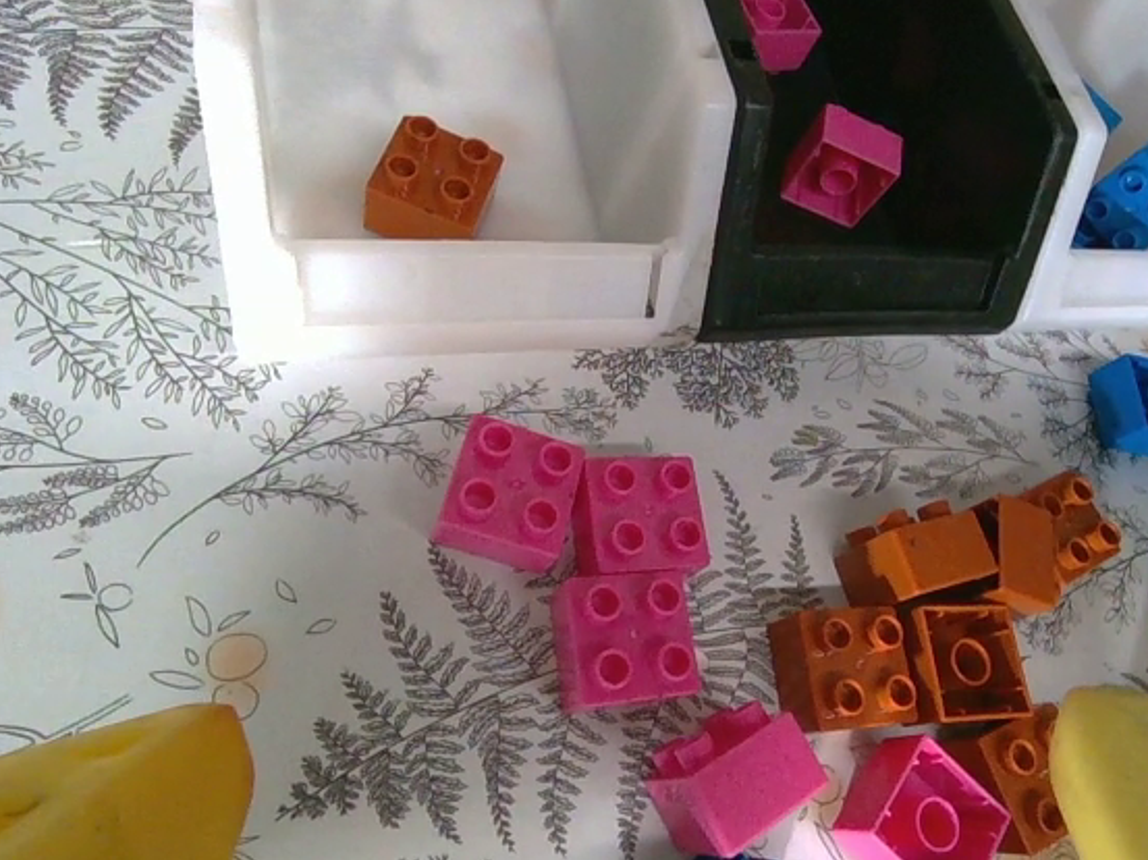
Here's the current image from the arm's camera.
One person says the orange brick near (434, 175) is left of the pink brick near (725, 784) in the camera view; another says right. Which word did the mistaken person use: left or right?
Right
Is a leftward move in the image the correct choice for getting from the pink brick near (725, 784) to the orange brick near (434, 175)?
Yes
